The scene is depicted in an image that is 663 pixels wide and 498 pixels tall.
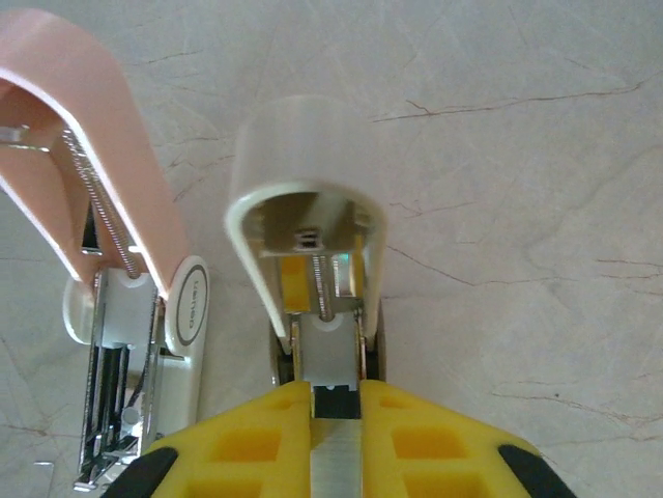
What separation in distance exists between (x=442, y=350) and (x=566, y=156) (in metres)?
0.066

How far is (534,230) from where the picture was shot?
117 millimetres

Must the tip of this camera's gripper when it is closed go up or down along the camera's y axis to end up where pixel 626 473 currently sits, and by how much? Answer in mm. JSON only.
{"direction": "down", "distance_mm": 29}

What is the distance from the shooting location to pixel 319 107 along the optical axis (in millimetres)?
55

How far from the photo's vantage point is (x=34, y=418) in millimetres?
121

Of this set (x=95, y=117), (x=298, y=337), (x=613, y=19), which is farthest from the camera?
(x=613, y=19)

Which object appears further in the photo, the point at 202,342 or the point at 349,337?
the point at 202,342

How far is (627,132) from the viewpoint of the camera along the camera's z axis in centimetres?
11.6

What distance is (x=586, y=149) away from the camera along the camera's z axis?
0.382ft

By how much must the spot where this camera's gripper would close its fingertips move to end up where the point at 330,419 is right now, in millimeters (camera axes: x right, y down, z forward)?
(0, 7, 9)

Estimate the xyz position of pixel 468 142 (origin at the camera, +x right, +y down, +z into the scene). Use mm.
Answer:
(41, -31, 117)

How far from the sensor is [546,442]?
0.381 feet

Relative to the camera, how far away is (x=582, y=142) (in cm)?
11.6

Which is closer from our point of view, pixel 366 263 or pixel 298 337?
pixel 366 263

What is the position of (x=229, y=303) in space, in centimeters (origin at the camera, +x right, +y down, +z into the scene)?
(-2.8, 1.6, 11.9)

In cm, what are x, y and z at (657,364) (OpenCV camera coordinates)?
(9.5, 3.3, 11.5)

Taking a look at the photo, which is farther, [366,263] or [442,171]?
[442,171]

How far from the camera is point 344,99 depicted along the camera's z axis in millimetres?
119

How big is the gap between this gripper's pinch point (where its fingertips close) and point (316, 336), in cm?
1.6

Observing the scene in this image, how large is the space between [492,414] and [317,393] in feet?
0.180

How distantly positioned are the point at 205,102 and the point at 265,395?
0.086 metres

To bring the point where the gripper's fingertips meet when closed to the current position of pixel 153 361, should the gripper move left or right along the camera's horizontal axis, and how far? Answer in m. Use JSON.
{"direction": "left", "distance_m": 0.045}

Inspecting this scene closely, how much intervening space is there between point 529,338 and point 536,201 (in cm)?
3.9

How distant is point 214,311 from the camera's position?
0.119 meters

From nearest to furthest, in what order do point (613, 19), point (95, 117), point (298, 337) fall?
point (95, 117) → point (298, 337) → point (613, 19)

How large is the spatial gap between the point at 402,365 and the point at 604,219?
72mm

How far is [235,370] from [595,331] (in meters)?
0.105
